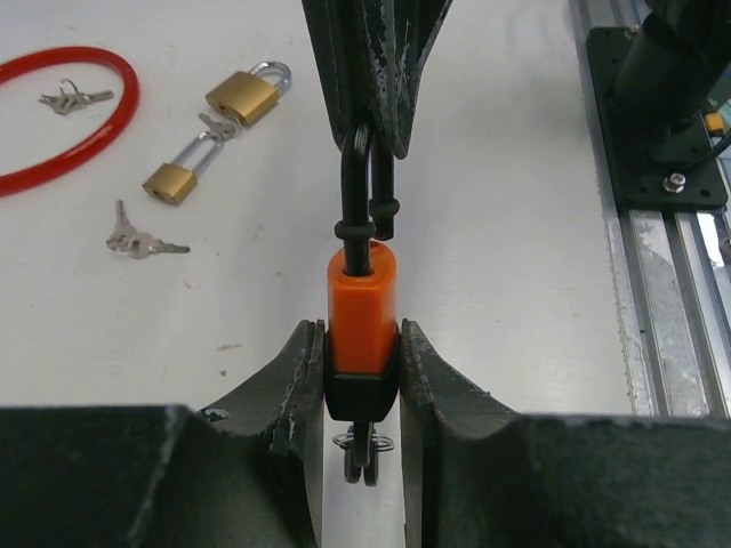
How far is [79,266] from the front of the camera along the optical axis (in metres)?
0.310

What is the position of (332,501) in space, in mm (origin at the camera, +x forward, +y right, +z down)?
(228, -17, 114)

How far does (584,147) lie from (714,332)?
0.155 meters

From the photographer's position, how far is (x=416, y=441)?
82 millimetres

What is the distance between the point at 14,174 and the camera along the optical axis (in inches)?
13.52

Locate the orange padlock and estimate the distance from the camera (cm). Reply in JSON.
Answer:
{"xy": [362, 303], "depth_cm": 11.5}

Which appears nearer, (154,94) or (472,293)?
(472,293)

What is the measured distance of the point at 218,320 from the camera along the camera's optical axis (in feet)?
0.928

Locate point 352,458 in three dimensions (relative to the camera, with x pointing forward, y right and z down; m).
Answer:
(0.139, -0.004, 0.056)

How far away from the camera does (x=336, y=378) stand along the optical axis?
0.401 feet

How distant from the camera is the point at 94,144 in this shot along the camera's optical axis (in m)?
0.358

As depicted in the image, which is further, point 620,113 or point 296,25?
point 296,25

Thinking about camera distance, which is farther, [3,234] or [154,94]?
[154,94]

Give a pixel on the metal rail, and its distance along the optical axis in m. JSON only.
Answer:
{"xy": [663, 285], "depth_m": 0.279}

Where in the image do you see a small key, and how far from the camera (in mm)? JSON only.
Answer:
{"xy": [362, 457], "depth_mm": 137}

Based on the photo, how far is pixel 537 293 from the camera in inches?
10.96

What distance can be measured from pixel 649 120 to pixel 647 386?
7.77 inches

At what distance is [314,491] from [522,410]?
7.16 inches

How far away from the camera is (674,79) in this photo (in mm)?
294

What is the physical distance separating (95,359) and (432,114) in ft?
0.982
